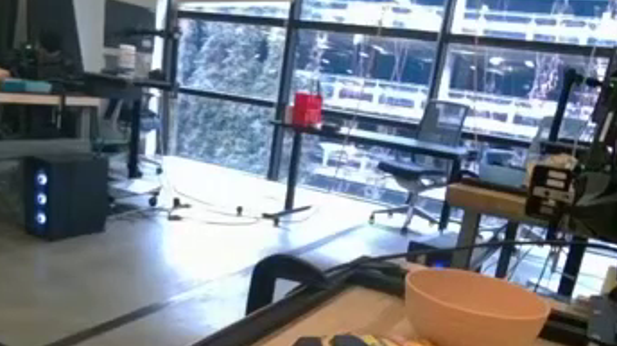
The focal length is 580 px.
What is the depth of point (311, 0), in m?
5.008
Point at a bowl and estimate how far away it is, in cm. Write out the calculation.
Position in the image: (476, 316)
Endpoints: (405, 283), (529, 345)
Size in pixels = sqrt((529 - 405)^2 + (345 - 283)^2) = 139 px
Actual size ≈ 13.6 cm
Depth = focal length * actual size / size in pixels = 580 * 13.6 / 139 = 56.7 cm
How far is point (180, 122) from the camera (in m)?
5.790
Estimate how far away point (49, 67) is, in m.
3.893
